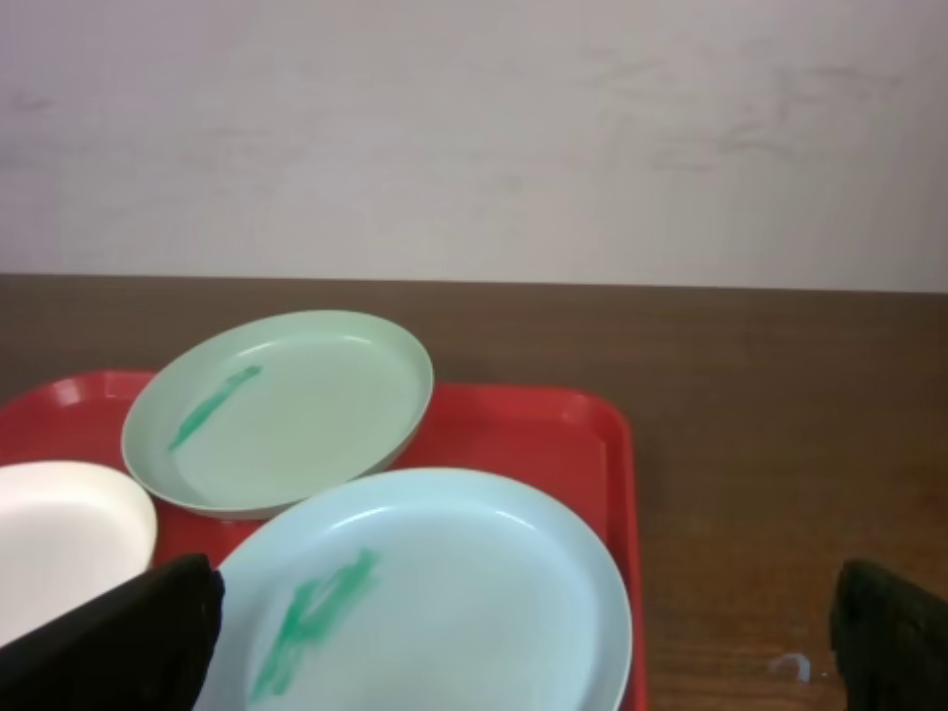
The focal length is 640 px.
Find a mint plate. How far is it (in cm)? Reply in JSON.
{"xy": [281, 411], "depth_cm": 42.2}
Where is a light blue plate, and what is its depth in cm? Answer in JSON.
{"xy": [419, 593], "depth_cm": 29.9}
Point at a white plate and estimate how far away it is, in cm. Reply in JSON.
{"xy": [4, 534], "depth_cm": 34.0}
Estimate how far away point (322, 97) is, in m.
0.564
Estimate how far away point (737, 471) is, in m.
0.380
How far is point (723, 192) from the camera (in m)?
0.570
